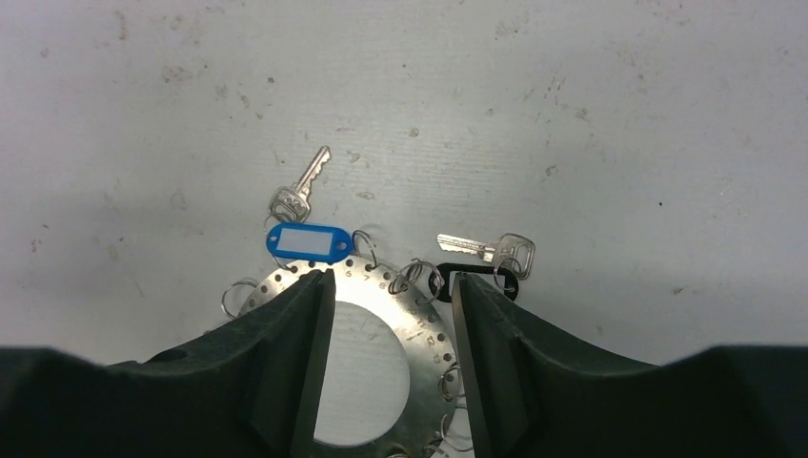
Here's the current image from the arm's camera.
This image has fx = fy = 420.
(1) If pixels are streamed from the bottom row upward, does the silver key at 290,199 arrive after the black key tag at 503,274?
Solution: Yes.
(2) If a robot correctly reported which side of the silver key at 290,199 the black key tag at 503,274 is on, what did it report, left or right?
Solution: Right.
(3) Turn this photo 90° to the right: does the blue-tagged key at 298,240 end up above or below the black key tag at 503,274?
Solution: Above.
